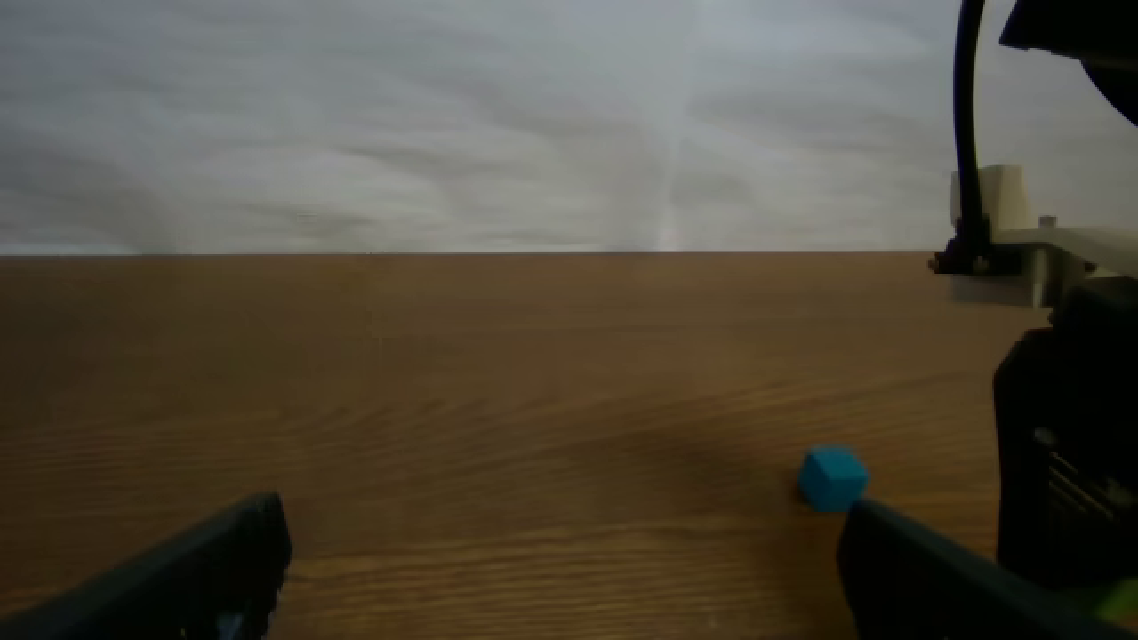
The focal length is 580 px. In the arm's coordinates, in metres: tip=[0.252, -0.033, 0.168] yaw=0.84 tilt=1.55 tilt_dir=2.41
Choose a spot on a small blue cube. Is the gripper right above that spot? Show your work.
Small blue cube: at (831, 479)
Where the gripper would land: below the picture
Error right in the picture: about 0.157 m
Error up in the picture: about 0.190 m
Picture right, in the arm's axes = (cos(yaw), sin(yaw)) = (cos(0.84), sin(0.84)) = (0.667, 0.745)
Picture up, in the arm's axes = (-sin(yaw), cos(yaw)) = (-0.745, 0.667)
Move = error right * picture right + error up * picture up = 0.157 * (0.667, 0.745) + 0.190 * (-0.745, 0.667) = (-0.037, 0.244) m
Goal = tip + move = (0.252, -0.033) + (-0.037, 0.244) = (0.215, 0.211) m
Length of the move = sqrt((-0.037)^2 + 0.244^2) = 0.247 m
Lined up (within 0.02 m)? 0.247 >= 0.02, so no
